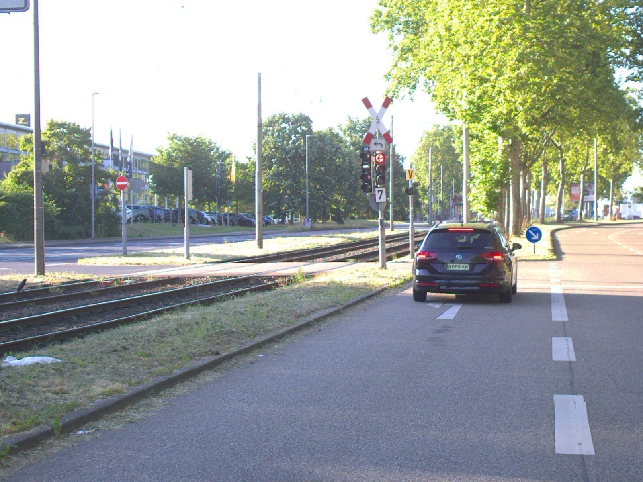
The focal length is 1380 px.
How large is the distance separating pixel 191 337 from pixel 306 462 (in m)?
7.12

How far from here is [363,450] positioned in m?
9.18

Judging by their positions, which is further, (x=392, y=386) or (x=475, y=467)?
(x=392, y=386)

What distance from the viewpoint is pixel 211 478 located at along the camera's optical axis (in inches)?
320

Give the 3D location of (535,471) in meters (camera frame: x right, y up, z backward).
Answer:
(1.31, -1.40, -8.41)

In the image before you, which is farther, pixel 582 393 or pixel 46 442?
pixel 582 393

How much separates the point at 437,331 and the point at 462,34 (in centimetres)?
4867

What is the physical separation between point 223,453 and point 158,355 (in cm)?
455

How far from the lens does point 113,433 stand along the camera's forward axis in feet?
32.1

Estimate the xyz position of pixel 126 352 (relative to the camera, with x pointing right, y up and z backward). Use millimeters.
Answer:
(-1988, -1122, -14042)

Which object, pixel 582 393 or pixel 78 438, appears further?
pixel 582 393

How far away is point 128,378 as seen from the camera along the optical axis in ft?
38.8

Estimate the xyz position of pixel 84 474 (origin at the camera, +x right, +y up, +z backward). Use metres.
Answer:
(-1.41, -1.38, -8.22)

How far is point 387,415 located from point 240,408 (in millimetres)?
1239

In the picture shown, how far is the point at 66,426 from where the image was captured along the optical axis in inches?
364

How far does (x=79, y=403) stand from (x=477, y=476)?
11.5 ft

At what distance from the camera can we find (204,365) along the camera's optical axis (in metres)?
13.4

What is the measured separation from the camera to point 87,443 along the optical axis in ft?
30.5

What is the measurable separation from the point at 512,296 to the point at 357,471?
16461mm

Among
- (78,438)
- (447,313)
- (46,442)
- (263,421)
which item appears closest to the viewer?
(46,442)

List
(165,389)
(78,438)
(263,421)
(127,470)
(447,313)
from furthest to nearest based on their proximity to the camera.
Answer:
(447,313)
(165,389)
(263,421)
(78,438)
(127,470)

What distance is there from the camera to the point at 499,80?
56.0 metres

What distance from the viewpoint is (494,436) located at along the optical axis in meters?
9.70
